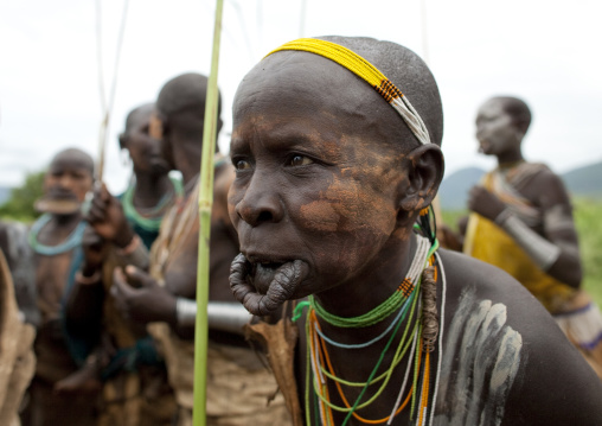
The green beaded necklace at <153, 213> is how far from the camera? 198.0 centimetres or so.
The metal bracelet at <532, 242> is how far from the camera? 165.8 centimetres or so.
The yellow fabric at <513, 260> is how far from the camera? 174.2 centimetres or so.
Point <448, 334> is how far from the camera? 107.9 centimetres or so.
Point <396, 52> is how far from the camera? 107.6 centimetres or so.
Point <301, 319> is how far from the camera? 118.1 centimetres or so.
